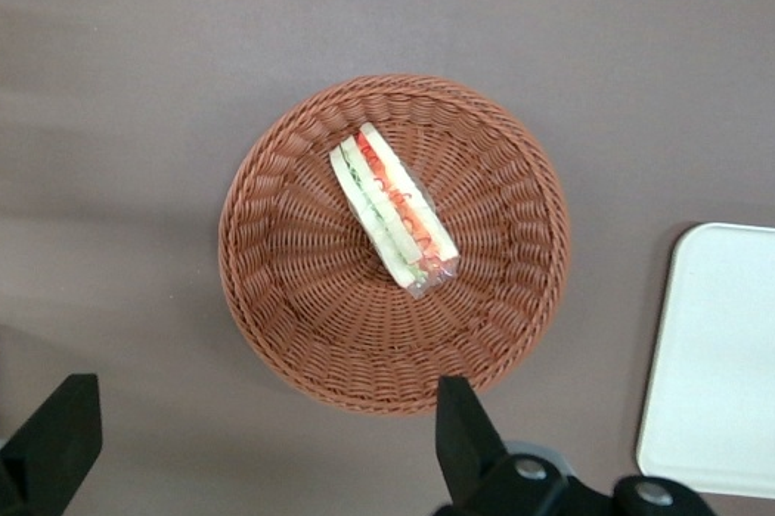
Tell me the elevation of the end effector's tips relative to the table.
37.2 cm

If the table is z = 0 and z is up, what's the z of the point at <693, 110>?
0.0 cm

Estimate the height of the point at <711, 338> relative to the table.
0.0 cm

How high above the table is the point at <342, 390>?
4.8 cm

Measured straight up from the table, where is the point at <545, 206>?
5.4 cm

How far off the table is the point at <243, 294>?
5.0 cm

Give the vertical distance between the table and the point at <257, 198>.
3.5 cm

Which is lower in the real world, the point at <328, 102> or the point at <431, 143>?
the point at <431, 143>

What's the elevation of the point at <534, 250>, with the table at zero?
3.9 cm

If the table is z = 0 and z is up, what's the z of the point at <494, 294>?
1.6 cm

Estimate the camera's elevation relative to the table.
52.7 cm

